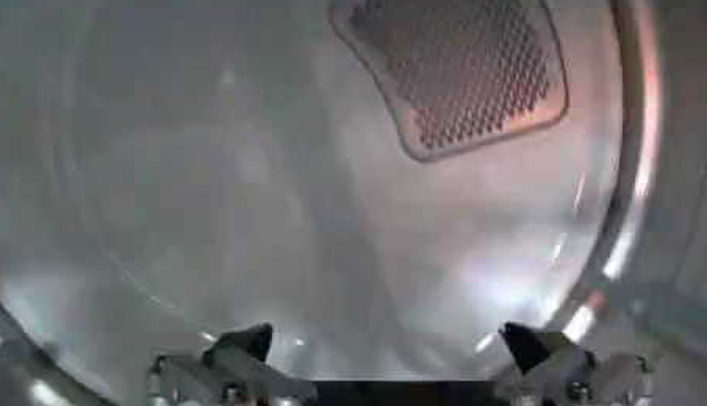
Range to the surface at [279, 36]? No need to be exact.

About 431 mm.

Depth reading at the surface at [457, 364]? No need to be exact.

About 503 mm.

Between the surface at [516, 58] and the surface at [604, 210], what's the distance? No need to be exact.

About 164 mm.

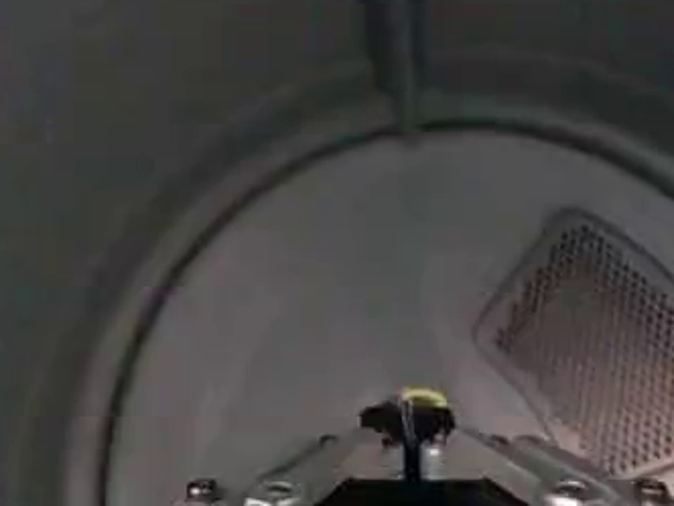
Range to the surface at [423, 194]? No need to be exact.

About 603 mm.

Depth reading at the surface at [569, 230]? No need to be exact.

About 573 mm.

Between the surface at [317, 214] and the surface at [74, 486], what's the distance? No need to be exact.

About 299 mm.

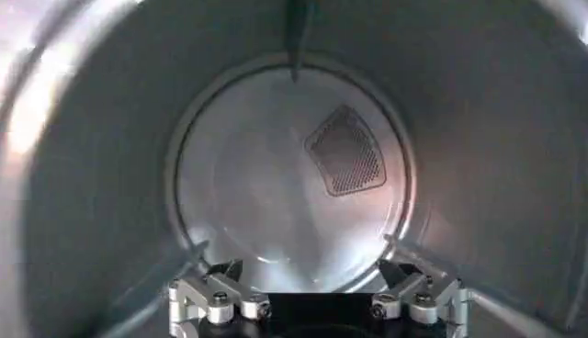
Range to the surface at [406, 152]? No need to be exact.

About 752 mm.

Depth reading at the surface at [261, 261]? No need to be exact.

About 793 mm.

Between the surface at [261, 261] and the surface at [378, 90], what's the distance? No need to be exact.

About 520 mm.

